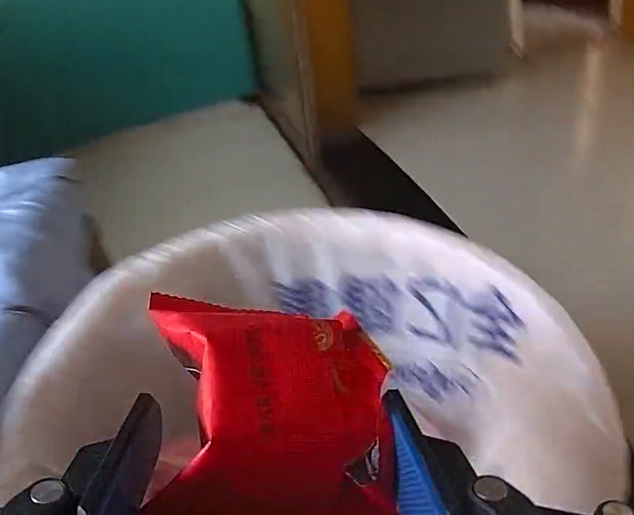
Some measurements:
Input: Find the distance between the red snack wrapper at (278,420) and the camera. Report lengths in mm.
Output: Roughly 96 millimeters.
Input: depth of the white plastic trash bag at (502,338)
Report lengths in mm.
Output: Roughly 227 millimeters.
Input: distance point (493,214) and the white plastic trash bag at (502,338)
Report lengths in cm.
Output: Roughly 92.2 centimeters.
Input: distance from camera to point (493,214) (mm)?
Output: Roughly 1072 millimeters.
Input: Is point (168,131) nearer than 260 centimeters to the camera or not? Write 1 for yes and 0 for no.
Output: 1
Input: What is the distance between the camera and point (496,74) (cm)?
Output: Roughly 178.8 centimeters.
